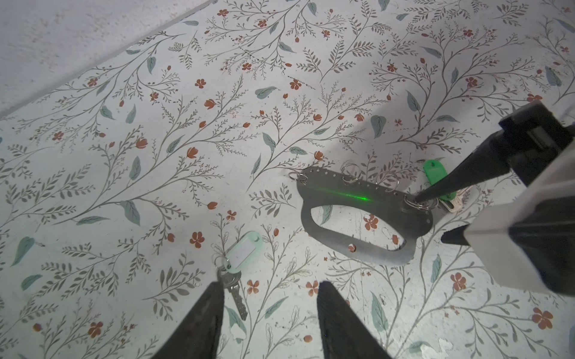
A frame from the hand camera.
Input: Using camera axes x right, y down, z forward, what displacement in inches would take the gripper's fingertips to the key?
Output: (-1.6, 2.0, 4.7)
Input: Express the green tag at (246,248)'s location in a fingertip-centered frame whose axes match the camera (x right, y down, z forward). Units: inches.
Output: (-1.0, 0.9, 5.0)
